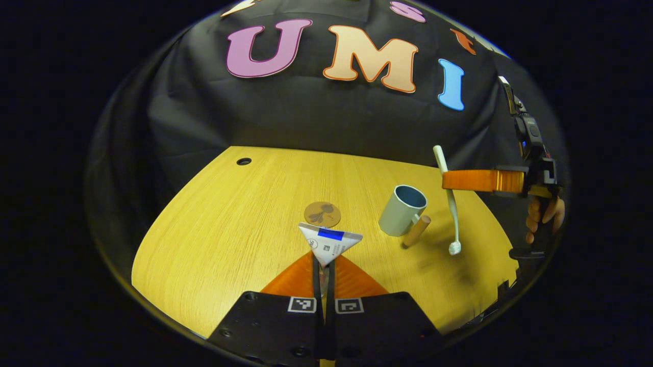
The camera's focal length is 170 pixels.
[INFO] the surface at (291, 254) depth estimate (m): 0.26
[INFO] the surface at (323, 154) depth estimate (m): 0.62
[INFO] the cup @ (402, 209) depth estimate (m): 0.27
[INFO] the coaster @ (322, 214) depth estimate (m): 0.36
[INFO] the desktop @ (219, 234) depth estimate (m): 0.26
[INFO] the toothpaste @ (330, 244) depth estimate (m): 0.12
